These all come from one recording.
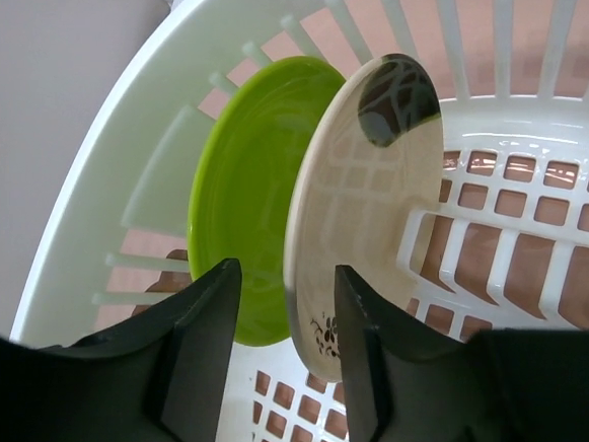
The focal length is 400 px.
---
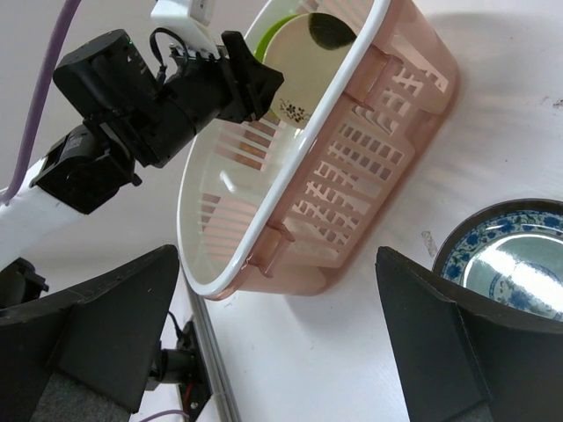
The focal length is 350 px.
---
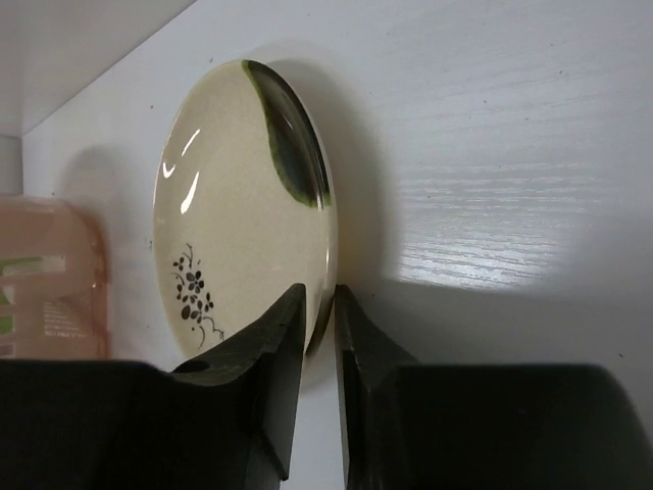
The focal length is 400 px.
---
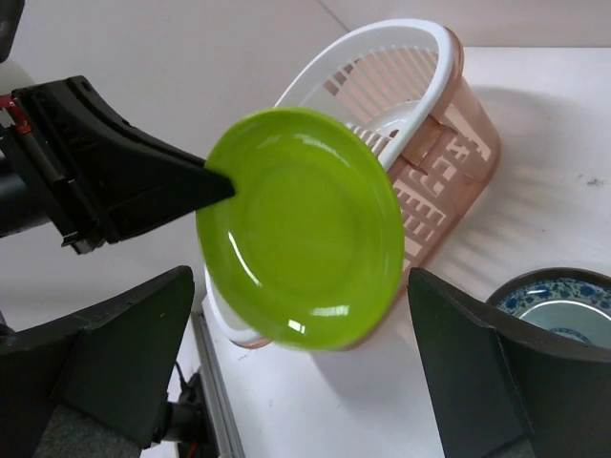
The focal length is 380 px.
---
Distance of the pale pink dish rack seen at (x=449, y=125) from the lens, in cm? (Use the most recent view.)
Its depth is about 34 centimeters.

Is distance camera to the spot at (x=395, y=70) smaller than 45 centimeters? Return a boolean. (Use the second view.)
true

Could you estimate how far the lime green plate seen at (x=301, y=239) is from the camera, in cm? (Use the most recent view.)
Approximately 24 centimeters.

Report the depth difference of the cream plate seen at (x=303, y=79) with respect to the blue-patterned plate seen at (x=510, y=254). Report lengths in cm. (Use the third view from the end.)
19 centimeters.

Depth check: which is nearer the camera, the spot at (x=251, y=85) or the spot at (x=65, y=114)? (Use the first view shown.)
I'd say the spot at (x=251, y=85).

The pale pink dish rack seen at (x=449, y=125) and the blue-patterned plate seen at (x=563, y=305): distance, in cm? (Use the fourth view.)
That's roughly 19 centimeters.

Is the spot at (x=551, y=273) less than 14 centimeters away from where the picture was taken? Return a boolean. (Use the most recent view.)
false

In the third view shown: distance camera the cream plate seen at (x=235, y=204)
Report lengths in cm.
Maybe 19 centimeters.

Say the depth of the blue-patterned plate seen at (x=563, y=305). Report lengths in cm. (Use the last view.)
Depth: 33 centimeters.

